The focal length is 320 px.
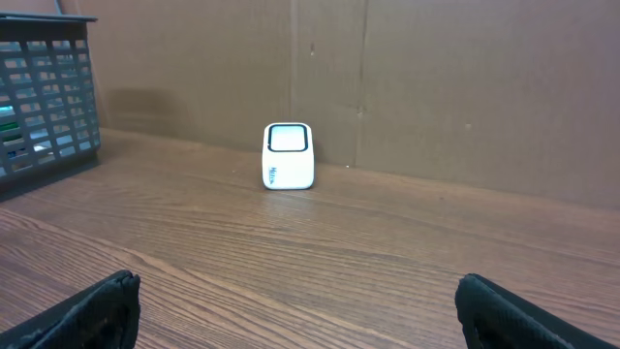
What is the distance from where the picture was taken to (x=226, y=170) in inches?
25.18

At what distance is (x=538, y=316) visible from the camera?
0.066 m

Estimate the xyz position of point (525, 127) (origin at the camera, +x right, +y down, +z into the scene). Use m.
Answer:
(0.356, -0.074, 0.507)

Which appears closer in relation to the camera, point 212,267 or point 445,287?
point 445,287

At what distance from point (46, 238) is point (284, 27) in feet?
1.704

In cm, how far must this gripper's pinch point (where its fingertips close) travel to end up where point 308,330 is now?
23.4

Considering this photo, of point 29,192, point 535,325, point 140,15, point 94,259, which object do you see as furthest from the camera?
point 140,15

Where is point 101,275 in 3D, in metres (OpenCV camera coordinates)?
(-0.239, 0.119, 0.361)

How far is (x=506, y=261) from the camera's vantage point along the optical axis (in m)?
0.388

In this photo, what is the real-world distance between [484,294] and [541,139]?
1.791 ft

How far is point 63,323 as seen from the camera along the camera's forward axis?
6.6 cm

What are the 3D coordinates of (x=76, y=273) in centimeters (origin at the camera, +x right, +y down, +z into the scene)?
(-27.1, 11.8, 36.4)

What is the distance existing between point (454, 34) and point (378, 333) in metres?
0.457

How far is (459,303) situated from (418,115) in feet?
1.705

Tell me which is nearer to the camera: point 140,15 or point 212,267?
point 212,267

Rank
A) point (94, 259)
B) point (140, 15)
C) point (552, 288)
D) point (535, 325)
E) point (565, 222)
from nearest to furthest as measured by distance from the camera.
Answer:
point (535, 325), point (552, 288), point (94, 259), point (565, 222), point (140, 15)

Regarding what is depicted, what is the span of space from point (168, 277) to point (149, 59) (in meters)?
0.627

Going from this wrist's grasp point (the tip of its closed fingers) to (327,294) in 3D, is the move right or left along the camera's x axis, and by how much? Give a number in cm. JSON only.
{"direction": "right", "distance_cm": 2.3}

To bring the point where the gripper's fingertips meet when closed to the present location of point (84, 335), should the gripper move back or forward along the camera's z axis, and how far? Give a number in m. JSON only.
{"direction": "back", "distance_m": 0.022}

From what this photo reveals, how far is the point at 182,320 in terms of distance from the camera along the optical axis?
307 mm

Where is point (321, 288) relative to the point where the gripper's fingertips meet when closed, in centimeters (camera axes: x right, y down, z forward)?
(1.6, 9.3, 25.3)

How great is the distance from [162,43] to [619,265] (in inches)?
36.04

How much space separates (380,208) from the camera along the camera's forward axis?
1.656 feet

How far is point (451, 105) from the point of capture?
21.22 inches

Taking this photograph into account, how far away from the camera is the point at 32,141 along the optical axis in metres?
0.520

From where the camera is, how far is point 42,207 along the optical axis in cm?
49.7

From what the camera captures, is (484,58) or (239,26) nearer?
(484,58)
